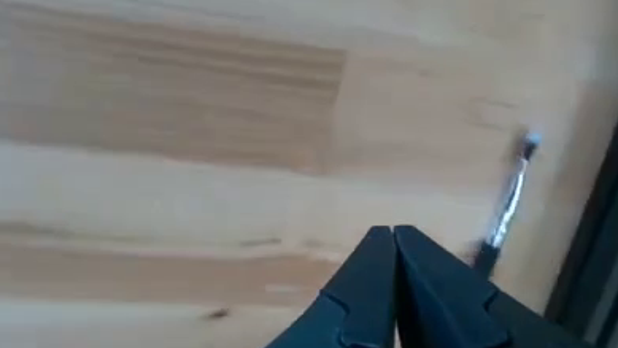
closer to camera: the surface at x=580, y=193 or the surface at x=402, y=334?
the surface at x=402, y=334
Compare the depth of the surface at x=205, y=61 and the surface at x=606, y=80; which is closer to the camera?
the surface at x=205, y=61
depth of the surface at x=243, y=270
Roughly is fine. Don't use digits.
fifteen centimetres
